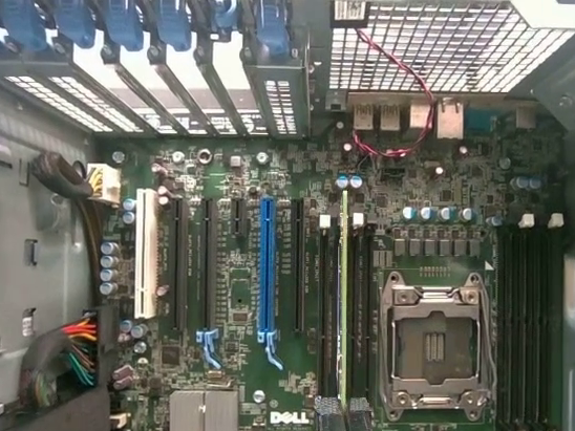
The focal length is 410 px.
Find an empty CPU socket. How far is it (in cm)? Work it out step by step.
Pixel: (431, 341)
Opposite edges: (434, 287), (434, 408)
Span in pixels = 408 - 287 = 121 px
True span ≈ 8.3 cm
Depth = focal length × true span / span in pixels = 410 × 8.3 / 121 = 28.1 cm
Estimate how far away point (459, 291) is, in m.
0.28
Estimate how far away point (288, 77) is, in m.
0.19
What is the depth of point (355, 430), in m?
0.11
